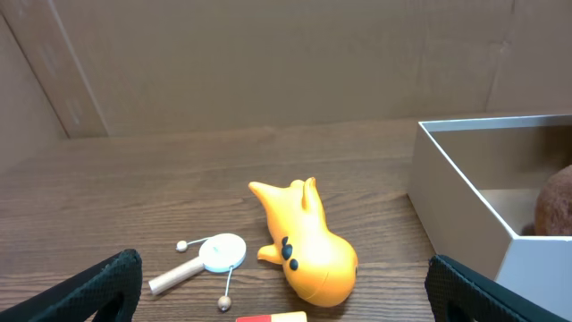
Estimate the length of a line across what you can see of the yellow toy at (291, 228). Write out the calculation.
Physical size ≈ 13.7 cm
Edges: (268, 185), (334, 305)
Size in the image = √((334 - 268)² + (305 - 185)²) = 137 px
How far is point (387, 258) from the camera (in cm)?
29.8
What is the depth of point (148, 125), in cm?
62.0
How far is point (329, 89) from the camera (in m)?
0.572
